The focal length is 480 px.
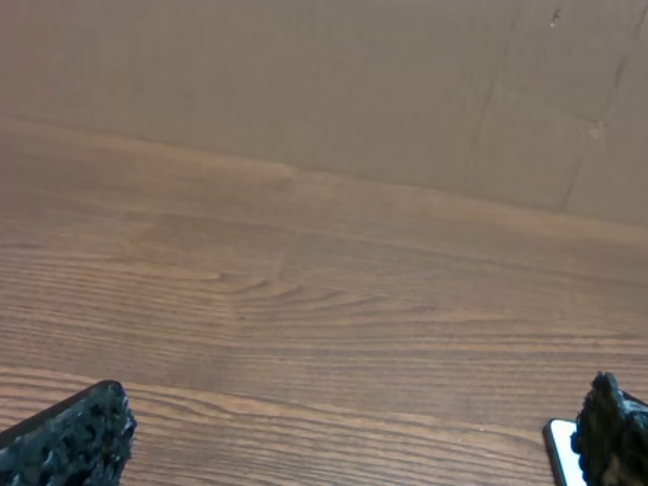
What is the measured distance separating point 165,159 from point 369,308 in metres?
0.326

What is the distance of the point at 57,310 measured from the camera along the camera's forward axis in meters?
0.341

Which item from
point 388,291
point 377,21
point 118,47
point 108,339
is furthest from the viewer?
point 118,47

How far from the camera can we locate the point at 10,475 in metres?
0.069

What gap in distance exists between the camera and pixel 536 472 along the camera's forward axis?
275mm

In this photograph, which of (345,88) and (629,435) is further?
(345,88)

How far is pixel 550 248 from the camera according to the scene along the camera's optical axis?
523 millimetres

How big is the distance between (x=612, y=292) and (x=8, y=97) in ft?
2.395

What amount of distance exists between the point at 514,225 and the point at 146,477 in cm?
47.1

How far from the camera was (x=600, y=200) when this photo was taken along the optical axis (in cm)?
60.8

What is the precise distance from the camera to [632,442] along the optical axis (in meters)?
0.077

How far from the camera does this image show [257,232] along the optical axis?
0.463m

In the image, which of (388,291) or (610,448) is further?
(388,291)

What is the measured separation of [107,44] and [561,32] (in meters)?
0.522

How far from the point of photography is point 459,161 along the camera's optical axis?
0.598 m

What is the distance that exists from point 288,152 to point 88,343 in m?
0.359

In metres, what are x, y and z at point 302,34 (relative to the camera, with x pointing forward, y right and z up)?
(0.541, -0.023, 0.238)

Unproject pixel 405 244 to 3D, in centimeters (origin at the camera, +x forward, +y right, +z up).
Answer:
(48.3, 8.4, -0.1)

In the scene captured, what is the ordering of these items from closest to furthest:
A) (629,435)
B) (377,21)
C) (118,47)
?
(629,435) → (377,21) → (118,47)

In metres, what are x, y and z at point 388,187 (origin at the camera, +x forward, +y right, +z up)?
(0.600, 0.084, 0.071)

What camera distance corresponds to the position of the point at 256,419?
28.5cm

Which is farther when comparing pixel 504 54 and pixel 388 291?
pixel 504 54

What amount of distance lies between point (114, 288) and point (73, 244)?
0.237 ft
